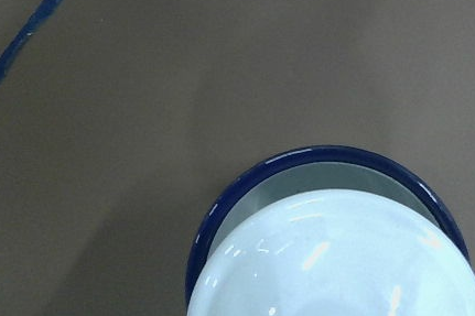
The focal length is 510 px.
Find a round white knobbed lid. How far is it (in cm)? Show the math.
Pixel: (332, 271)
Opposite edges: (202, 271), (472, 271)
Apparent span = 472 - 202 = 270 px
Actual span ≈ 9.0 cm
Depth = focal length * actual span / apparent span = 510 * 9.0 / 270 = 17.0 cm
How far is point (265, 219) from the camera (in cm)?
17.2
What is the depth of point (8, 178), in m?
0.300
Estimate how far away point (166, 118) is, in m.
0.302
